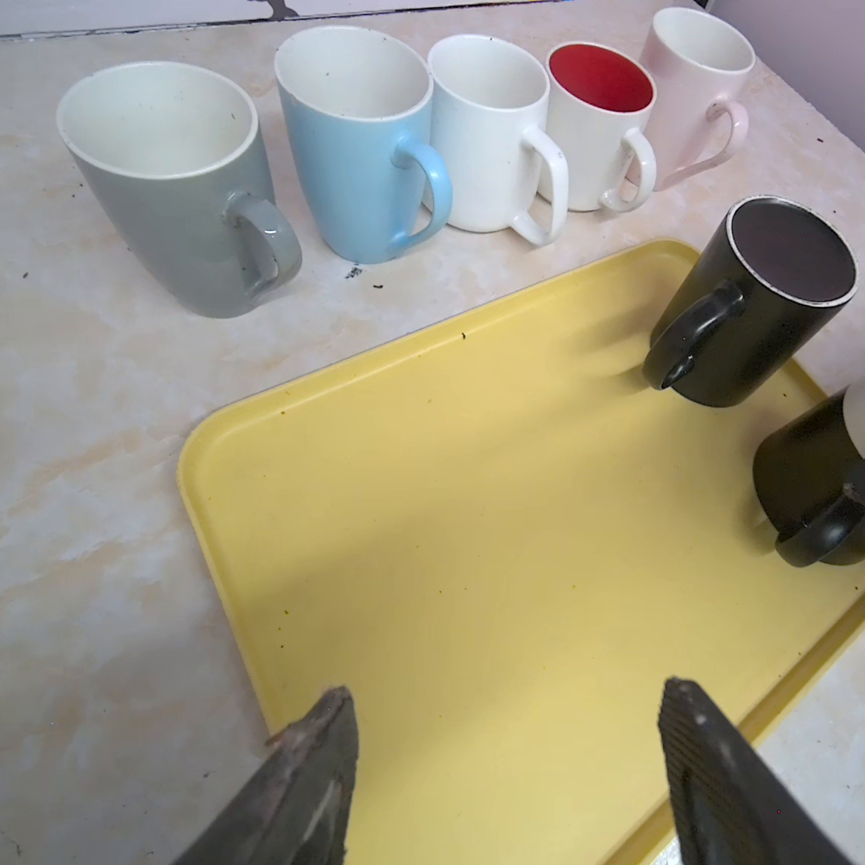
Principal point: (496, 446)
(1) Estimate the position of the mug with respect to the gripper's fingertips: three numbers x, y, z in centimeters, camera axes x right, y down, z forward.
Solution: 17.1, -3.9, 18.5
